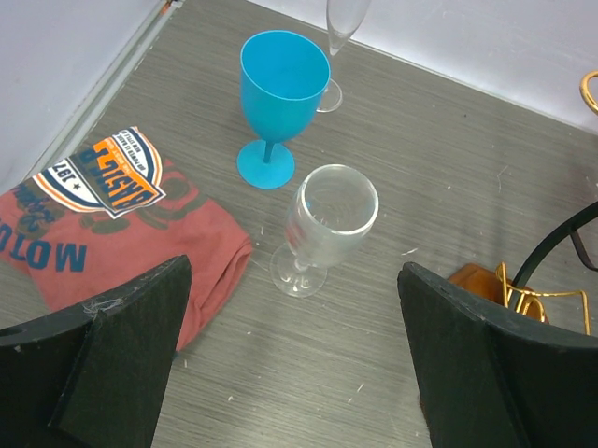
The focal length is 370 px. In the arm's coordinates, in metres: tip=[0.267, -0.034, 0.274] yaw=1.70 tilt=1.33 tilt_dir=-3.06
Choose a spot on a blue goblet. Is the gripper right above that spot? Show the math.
Blue goblet: at (285, 69)
Spot straight below the gripper: (250, 348)
Gap right in the image ≈ 0.011 m
Gap up in the image ≈ 0.254 m
Image right, in the arm's axes = (cos(yaw), sin(yaw)) = (cos(1.70), sin(1.70)) = (-0.129, 0.992)
Image up, in the arm's axes = (-sin(yaw), cos(yaw)) = (-0.992, -0.129)
Move = gap right × image right + gap up × image up = 0.011 × (-0.129, 0.992) + 0.254 × (-0.992, -0.129) = (-0.253, -0.022) m
Target = tip + move = (0.267, -0.034) + (-0.253, -0.022) = (0.014, -0.056) m
Length of the move = √((-0.253)² + (-0.022)²) = 0.254 m
Lined up (within 0.02 m)? 0.254 ≥ 0.02, so no
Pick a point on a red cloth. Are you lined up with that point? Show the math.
Red cloth: at (113, 210)
Spot straight below the gripper: (250, 348)
Gap right in the image ≈ -0.150 m
Gap up in the image ≈ 0.124 m
Image right, in the arm's axes = (cos(yaw), sin(yaw)) = (cos(1.70), sin(1.70)) = (-0.129, 0.992)
Image up, in the arm's axes = (-sin(yaw), cos(yaw)) = (-0.992, -0.129)
Move = gap right × image right + gap up × image up = -0.150 × (-0.129, 0.992) + 0.124 × (-0.992, -0.129) = (-0.104, -0.165) m
Target = tip + move = (0.267, -0.034) + (-0.104, -0.165) = (0.163, -0.199) m
Length of the move = √((-0.104)² + (-0.165)²) = 0.195 m
Lined up (within 0.02 m)? 0.195 ≥ 0.02, so no
